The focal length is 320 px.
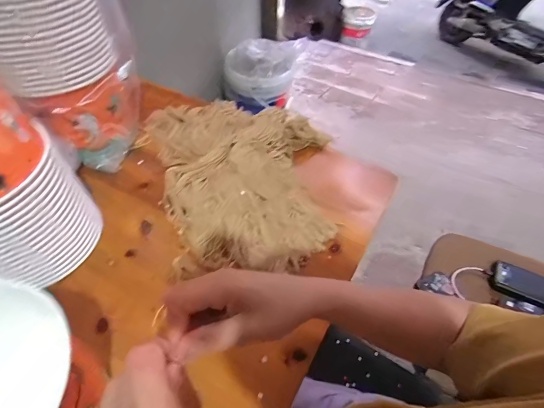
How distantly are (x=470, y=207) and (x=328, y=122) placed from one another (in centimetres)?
77.3

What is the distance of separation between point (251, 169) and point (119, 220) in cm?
20.2

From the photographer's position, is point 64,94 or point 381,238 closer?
point 64,94

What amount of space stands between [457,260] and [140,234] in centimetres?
68.6

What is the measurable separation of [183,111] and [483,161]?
1658mm

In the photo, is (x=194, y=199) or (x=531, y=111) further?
(x=531, y=111)

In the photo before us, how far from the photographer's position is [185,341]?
0.776 ft

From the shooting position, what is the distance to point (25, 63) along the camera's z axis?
426 mm

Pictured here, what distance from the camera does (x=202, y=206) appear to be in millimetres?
449

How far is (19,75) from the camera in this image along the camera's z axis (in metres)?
0.425

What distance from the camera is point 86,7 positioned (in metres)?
0.429

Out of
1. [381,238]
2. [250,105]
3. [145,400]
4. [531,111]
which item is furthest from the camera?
[531,111]

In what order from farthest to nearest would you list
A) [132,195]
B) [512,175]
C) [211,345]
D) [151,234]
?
[512,175], [132,195], [151,234], [211,345]

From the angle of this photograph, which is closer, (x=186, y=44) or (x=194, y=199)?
(x=194, y=199)

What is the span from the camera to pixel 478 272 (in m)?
0.723

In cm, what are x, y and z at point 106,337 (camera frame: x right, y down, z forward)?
(-18.7, 15.0, 36.0)

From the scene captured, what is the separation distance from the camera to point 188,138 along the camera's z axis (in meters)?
0.558

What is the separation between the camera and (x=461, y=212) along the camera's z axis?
49.33 inches

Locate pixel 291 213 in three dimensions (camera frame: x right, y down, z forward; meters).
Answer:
(0.027, 0.013, 0.439)

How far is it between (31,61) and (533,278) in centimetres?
99.8

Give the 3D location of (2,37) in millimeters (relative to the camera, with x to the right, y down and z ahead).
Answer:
(-340, -209, 403)

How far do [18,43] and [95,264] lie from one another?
0.303 metres

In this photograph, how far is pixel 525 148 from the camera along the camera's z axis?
182.6cm
